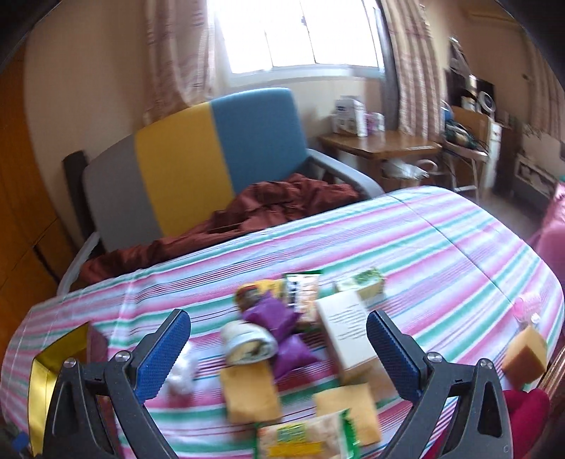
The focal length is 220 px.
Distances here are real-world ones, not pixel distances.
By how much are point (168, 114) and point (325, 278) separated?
1.054 meters

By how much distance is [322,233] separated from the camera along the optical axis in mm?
437

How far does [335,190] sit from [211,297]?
1.557ft

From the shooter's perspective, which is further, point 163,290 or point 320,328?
point 163,290

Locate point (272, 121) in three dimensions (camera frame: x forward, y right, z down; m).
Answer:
(0.836, -0.025, -0.544)

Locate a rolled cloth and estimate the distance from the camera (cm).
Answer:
[249,343], 21.4 cm

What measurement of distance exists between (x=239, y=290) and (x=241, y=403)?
0.151 m

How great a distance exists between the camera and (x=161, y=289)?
381 mm

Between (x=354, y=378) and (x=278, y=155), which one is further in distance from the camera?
(x=278, y=155)

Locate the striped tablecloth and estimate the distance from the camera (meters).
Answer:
(441, 247), 0.334 meters

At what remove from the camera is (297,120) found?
85.9 cm

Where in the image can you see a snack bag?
[307, 436]

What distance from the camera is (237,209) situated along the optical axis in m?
0.595

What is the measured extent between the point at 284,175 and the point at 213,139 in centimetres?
35.0

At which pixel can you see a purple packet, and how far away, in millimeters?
[272, 316], 246 millimeters

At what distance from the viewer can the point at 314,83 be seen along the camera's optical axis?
3.328ft

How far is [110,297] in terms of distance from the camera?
390 mm

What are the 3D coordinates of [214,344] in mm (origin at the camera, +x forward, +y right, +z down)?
(276, -90, 139)

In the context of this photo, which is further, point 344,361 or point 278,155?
point 278,155

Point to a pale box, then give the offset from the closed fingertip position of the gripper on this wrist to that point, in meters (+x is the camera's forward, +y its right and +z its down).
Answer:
(348, 325), offset (0.086, 0.075, 0.049)

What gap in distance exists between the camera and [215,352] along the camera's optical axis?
265mm

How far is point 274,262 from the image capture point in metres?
0.394
